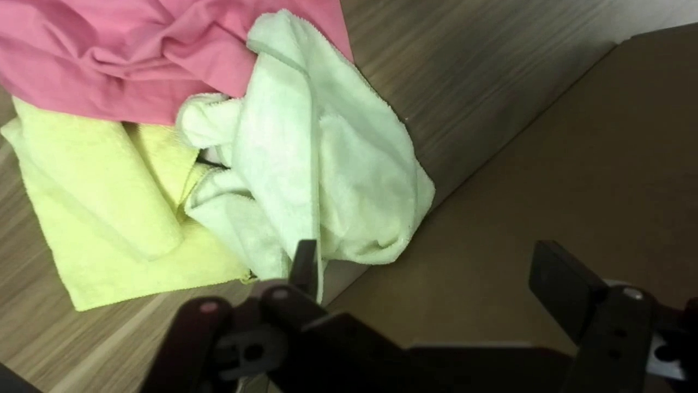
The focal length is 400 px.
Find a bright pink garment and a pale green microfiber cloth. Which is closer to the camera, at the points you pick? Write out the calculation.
Bright pink garment: pixel (110, 60), depth: about 25.8 cm
Pale green microfiber cloth: pixel (325, 180), depth: about 28.7 cm
Comparison: 25.8 < 28.7
Closer: bright pink garment
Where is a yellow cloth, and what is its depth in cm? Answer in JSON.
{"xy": [112, 173], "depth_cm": 29.1}
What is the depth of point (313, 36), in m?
0.287
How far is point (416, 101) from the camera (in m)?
0.333
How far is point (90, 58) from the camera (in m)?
0.254
